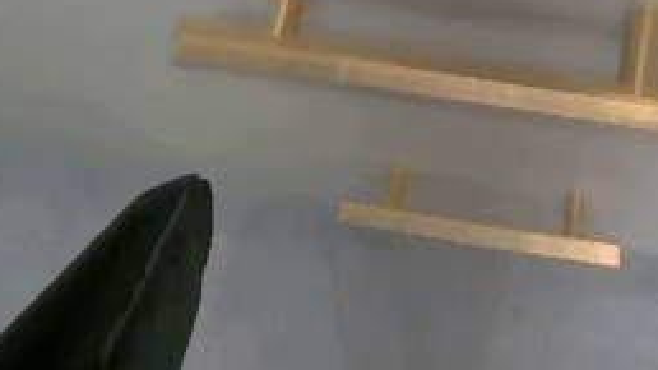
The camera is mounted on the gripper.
From the viewpoint of this shot, is the surface at (404, 269) under 24 centimeters away? (yes/no) No
I want to know how far the surface at (615, 348) is from the camera. 53.3 centimeters
From this vantage point, how far off is the surface at (592, 368)? 53.5 centimeters
How far away does the surface at (373, 361) sit from the point where this was shot? 57.0 centimeters
